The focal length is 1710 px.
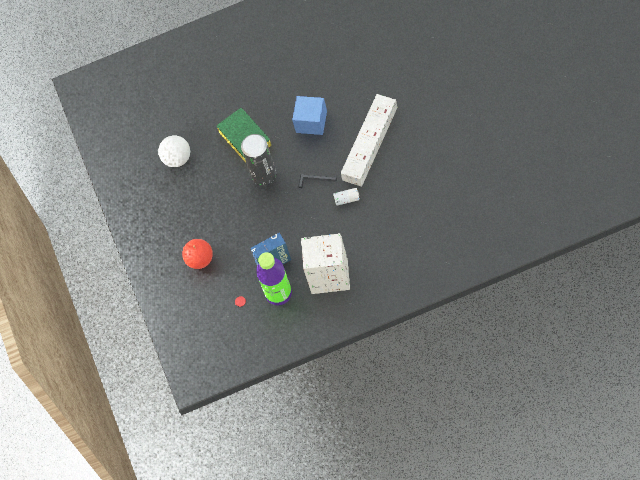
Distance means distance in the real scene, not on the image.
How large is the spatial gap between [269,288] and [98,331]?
901 mm

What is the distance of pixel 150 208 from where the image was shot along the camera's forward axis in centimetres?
359.0

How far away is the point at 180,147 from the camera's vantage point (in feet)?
11.726

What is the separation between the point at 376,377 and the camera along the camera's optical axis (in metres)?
4.017

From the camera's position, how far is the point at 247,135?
360.2 centimetres

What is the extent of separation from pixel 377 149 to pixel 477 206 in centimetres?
24.7

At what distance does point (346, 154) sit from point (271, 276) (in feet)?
1.238

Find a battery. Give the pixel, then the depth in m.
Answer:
(346,196), 3.515 m

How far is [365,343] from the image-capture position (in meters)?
4.057

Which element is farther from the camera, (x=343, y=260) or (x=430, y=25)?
(x=430, y=25)

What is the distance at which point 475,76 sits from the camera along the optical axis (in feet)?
11.896

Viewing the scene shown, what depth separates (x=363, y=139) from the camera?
355.6 cm

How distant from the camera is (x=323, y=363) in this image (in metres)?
4.049

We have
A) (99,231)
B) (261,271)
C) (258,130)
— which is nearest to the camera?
(261,271)

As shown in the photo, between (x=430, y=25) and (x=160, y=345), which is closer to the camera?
(x=160, y=345)

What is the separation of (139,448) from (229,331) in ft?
2.265

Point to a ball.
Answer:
(174, 151)

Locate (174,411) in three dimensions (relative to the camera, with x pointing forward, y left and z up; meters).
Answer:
(4.046, 0.343, -0.405)

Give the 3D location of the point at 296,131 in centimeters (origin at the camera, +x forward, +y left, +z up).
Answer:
(361.6, 5.0, 22.9)
